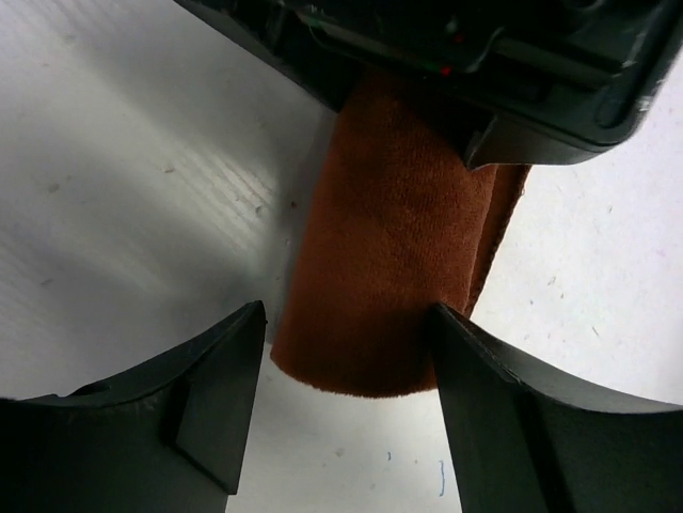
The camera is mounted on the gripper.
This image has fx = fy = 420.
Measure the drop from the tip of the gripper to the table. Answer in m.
0.042 m
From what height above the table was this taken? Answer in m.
0.172 m
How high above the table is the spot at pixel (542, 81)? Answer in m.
0.122 m
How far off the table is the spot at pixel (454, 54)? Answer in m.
0.118 m
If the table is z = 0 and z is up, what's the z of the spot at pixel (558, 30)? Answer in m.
0.129 m
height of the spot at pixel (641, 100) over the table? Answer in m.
0.131 m
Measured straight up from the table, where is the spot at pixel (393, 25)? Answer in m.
0.112 m
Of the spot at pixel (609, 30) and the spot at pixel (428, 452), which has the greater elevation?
The spot at pixel (609, 30)
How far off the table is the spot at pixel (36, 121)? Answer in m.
0.000 m
